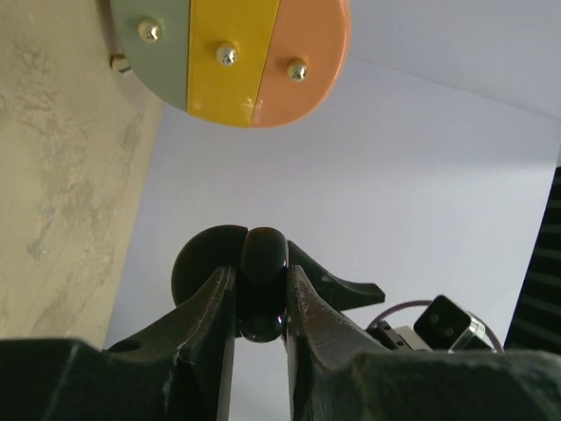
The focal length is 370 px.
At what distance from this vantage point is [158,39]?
372mm

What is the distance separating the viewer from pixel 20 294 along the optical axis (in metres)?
0.355

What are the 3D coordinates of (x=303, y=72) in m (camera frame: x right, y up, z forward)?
(0.023, 0.141, 0.378)

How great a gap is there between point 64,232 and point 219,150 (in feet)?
1.311

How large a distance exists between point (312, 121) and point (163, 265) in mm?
437

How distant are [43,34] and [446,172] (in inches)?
31.92

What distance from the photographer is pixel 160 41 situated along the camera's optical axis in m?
0.375

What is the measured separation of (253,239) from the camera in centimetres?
14.6

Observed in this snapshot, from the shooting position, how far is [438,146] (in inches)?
33.58

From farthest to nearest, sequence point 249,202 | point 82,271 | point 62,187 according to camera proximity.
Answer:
point 249,202, point 82,271, point 62,187

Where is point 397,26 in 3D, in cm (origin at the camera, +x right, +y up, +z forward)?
(21.4, 33.7, 67.1)

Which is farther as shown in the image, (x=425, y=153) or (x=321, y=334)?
(x=425, y=153)

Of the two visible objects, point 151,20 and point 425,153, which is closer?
point 151,20

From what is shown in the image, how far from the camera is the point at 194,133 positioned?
75.8 centimetres

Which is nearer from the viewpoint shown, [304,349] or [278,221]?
[304,349]

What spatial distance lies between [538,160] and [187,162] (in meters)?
0.835

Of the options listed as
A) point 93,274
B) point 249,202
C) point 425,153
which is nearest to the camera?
point 93,274

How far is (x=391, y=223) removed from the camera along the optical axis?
2.757ft

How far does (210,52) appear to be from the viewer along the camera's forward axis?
379 millimetres

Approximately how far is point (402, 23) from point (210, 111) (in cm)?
42.8

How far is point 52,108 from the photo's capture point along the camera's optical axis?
1.086 ft

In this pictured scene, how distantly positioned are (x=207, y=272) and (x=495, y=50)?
74.7 cm

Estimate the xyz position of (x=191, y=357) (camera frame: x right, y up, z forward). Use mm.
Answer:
(-16, -27, 67)
